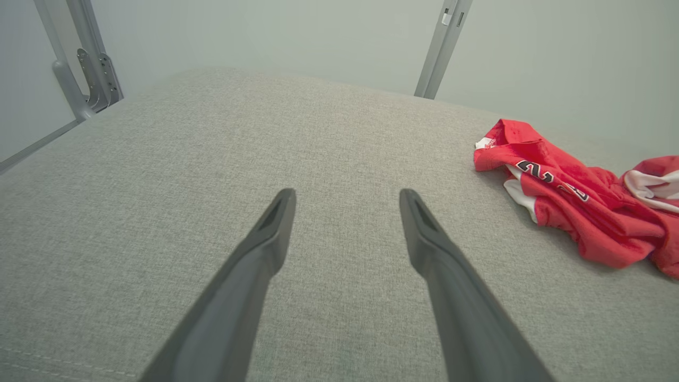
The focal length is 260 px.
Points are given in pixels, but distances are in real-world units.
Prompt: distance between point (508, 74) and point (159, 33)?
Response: 102.4 cm

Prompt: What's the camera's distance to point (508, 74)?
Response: 75.2 cm

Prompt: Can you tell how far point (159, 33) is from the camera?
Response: 71.7 cm

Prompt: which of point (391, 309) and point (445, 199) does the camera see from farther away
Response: point (445, 199)

